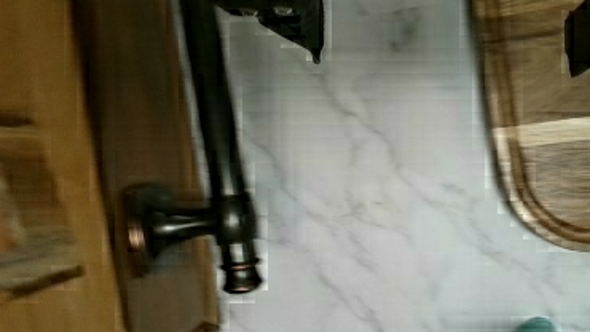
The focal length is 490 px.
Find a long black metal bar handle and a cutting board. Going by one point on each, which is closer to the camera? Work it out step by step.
Long black metal bar handle: at (233, 213), depth ≈ 27.5 cm
Cutting board: at (582, 128), depth ≈ 32.2 cm
Compare the depths: 27.5 < 32.2
Closer to the camera: long black metal bar handle
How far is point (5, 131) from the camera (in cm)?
22.2
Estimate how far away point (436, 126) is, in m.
0.346
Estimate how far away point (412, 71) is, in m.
0.346
